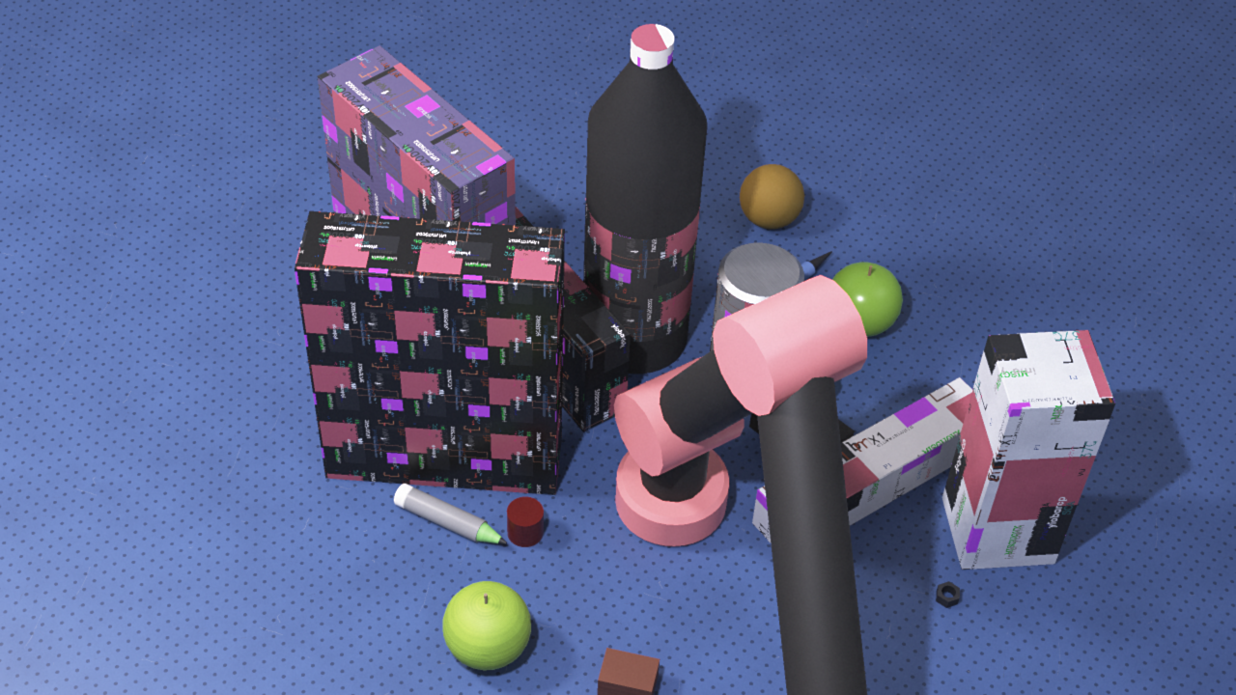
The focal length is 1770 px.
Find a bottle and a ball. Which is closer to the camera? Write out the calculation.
Bottle: pixel (645, 200), depth ≈ 129.9 cm
Ball: pixel (772, 196), depth ≈ 152.1 cm
Comparison: 129.9 < 152.1
Answer: bottle
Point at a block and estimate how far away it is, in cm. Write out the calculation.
Location: (628, 674)
Endpoints: (600, 670), (655, 682)
Size in the image = √((655 - 600)² + (682 - 670)²) = 56 px
True size ≈ 3.9 cm
Distance = focal length × true size / size in the image = 1770 × 3.9 / 56 = 123.3 cm
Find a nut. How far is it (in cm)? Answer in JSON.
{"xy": [948, 589], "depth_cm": 131.1}
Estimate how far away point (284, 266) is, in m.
1.513
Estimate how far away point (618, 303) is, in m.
1.387
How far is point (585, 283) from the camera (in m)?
1.411
